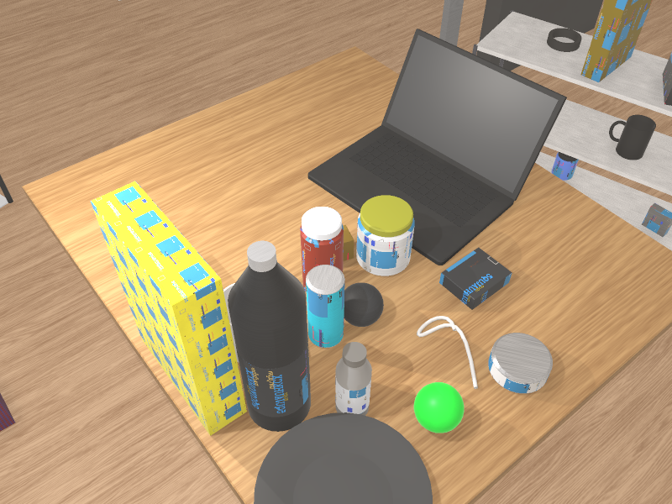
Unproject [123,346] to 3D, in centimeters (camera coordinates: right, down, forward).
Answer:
(-67.0, 29.7, 205.4)

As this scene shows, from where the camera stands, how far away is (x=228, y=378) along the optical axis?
2.680ft

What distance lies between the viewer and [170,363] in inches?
33.84

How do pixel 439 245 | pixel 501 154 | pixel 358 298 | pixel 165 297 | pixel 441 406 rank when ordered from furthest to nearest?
pixel 501 154 → pixel 439 245 → pixel 358 298 → pixel 441 406 → pixel 165 297

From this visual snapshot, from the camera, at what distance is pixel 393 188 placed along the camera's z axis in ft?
3.91

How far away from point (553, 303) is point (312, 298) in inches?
15.70

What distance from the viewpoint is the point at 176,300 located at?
66.8cm

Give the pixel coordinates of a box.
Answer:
[174,303]

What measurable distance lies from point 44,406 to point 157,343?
49.46 inches

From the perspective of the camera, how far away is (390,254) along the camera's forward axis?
1.02 m

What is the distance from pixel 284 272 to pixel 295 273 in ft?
1.18

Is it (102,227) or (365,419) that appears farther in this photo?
(365,419)

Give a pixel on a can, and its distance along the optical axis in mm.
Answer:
(325, 305), 889 mm

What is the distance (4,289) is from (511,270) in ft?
5.94

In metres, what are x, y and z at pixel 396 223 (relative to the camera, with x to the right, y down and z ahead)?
(0.092, -0.043, 0.997)

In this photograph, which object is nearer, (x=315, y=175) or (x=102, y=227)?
(x=102, y=227)

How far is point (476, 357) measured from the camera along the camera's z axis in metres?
0.96

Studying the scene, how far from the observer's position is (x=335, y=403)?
899mm

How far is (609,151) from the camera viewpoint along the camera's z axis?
6.435 feet
